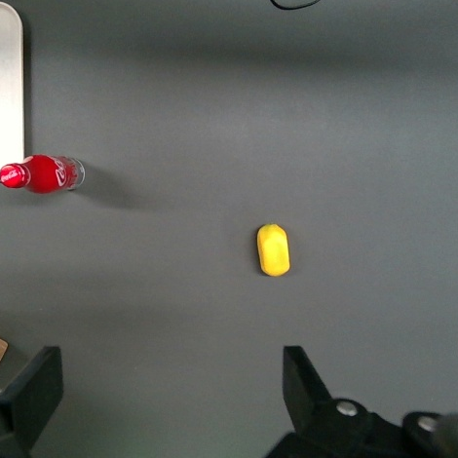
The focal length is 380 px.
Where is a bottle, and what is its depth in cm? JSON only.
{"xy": [41, 173], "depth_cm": 46.2}
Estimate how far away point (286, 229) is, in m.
0.61
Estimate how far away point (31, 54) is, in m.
0.57
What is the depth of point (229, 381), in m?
0.65
